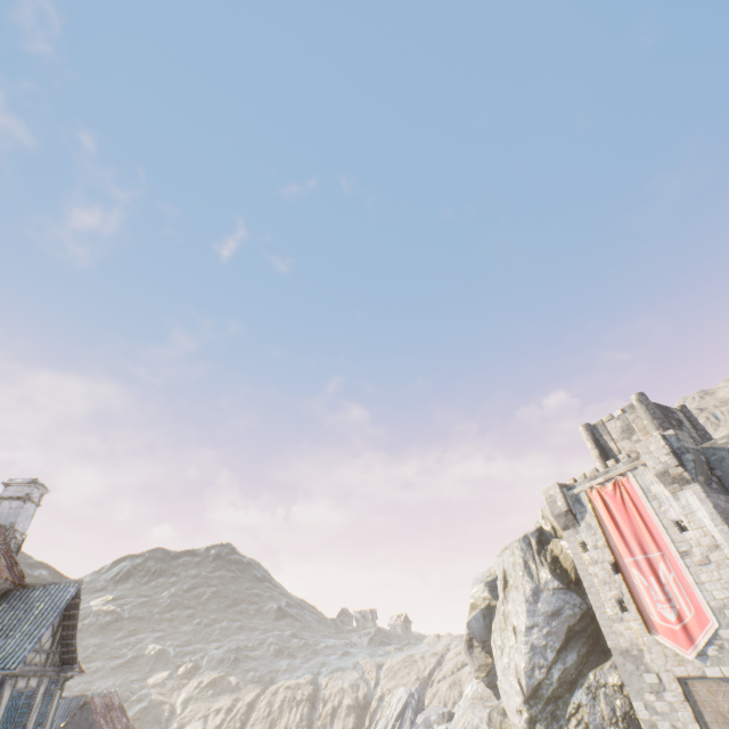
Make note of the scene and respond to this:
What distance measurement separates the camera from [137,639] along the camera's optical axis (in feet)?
251

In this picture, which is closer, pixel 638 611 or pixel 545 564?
pixel 638 611

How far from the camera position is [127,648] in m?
72.1

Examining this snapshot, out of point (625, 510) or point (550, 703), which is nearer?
point (625, 510)

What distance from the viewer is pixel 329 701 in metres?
53.0

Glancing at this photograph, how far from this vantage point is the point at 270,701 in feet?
178

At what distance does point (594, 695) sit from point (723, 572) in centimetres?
1167

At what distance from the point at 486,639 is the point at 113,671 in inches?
2728

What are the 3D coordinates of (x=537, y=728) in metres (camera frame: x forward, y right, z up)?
(23.67, 11.21, -23.63)

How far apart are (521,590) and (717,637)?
1216 cm

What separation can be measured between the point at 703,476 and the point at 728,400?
241ft

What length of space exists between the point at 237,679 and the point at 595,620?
65281mm

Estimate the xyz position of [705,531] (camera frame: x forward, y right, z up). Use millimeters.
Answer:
(18750, 17549, -8584)

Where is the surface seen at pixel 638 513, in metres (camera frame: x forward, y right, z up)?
(21.45, 16.12, -8.75)

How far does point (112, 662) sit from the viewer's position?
219 ft

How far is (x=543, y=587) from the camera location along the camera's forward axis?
87.0ft

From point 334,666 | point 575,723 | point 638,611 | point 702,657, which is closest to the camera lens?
point 702,657

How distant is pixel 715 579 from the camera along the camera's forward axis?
18.0 metres

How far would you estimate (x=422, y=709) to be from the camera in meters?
37.7

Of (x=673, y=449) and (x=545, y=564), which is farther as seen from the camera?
(x=545, y=564)

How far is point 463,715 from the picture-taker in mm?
32438

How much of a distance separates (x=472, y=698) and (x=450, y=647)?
4097 centimetres

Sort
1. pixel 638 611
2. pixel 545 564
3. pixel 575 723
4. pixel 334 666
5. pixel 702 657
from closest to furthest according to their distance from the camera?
pixel 702 657 < pixel 638 611 < pixel 575 723 < pixel 545 564 < pixel 334 666
